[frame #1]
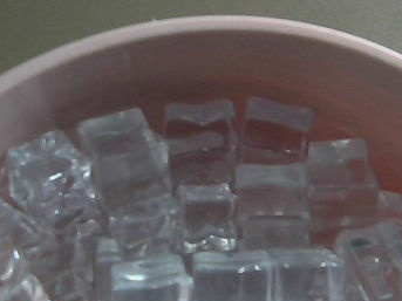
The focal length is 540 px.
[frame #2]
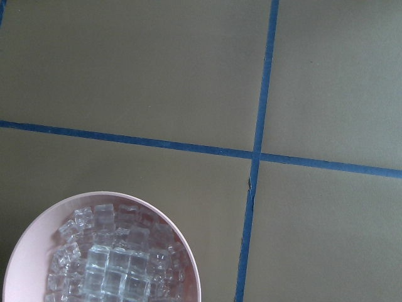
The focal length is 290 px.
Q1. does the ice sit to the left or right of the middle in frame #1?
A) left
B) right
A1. B) right

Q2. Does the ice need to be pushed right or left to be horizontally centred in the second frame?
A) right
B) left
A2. A) right

